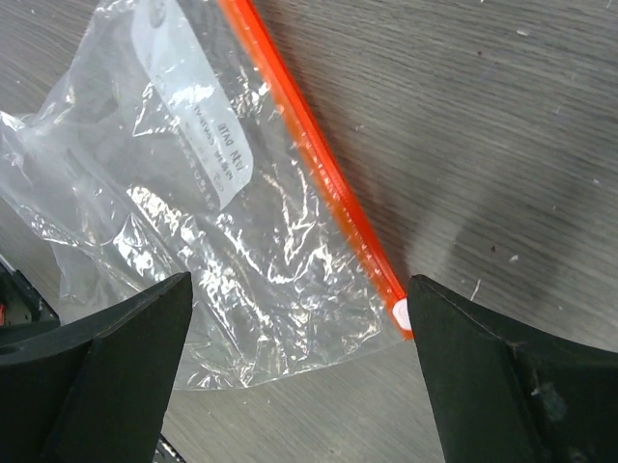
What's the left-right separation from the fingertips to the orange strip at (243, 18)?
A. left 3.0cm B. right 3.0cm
A
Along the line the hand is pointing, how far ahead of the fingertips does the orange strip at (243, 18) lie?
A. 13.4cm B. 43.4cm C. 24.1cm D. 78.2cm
A
